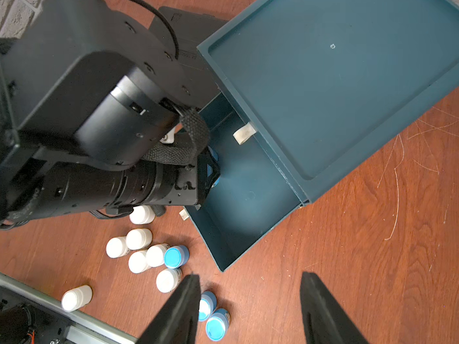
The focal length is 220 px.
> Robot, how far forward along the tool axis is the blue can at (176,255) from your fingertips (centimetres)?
21.2 centimeters
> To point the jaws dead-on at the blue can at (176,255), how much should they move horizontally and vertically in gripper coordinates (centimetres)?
left: 13.7 centimeters, down: 21.5 centimeters
